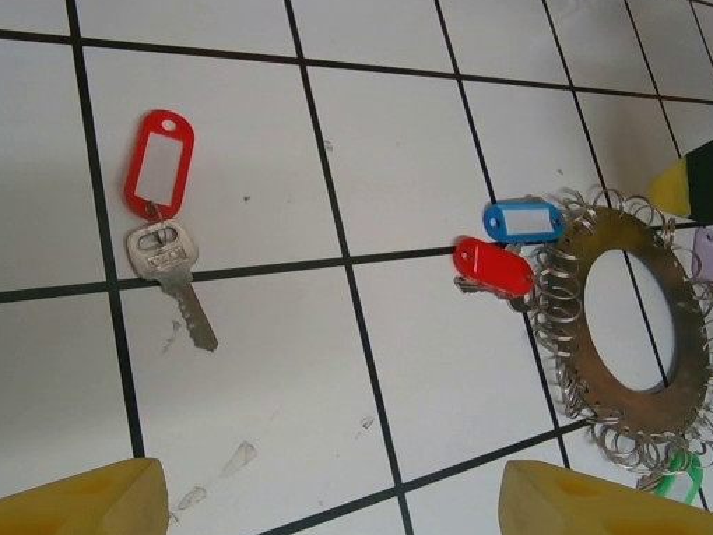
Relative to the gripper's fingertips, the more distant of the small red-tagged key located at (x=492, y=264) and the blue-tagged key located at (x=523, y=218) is the blue-tagged key.
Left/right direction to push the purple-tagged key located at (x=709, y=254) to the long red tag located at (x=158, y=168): left.
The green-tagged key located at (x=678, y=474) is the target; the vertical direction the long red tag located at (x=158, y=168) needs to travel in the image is down.
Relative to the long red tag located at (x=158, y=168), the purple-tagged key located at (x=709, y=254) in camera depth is farther.
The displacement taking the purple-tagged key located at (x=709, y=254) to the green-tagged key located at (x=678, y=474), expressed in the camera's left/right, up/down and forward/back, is 7.0 centimetres to the left, 12.8 centimetres down and 7.5 centimetres back.
